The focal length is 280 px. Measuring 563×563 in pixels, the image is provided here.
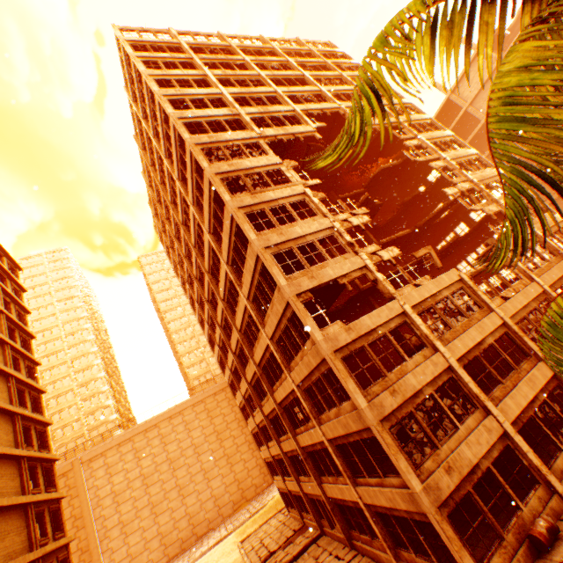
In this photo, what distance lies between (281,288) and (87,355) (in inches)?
2488

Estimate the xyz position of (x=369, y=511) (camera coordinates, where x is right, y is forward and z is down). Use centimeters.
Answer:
(406, 1305, 1066)

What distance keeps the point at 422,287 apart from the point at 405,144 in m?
15.7

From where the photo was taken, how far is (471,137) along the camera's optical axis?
3738 centimetres

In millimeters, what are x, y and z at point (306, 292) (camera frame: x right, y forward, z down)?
(1184, 13289, 519)

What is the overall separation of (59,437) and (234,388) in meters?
42.4

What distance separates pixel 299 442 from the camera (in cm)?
1834

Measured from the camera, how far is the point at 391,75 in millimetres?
3949

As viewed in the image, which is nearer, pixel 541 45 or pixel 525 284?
pixel 541 45

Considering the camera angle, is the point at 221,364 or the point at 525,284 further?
the point at 221,364

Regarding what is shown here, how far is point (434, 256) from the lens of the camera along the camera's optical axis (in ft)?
66.0

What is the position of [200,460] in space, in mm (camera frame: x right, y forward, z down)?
(-13179, 45594, 28995)

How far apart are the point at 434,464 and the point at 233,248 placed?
14.1 m

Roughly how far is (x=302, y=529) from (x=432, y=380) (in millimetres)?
20723

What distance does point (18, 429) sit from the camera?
65.0 ft

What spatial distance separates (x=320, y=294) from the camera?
623 inches

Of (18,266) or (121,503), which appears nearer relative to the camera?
(18,266)

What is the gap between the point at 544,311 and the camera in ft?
9.04

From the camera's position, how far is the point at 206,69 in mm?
23500

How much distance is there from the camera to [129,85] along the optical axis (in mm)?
26281

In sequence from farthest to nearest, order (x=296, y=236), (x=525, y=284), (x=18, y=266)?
(x=18, y=266) > (x=525, y=284) > (x=296, y=236)

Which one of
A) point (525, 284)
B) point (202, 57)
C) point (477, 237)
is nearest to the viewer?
point (525, 284)

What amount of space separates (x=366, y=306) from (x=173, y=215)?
21.4m
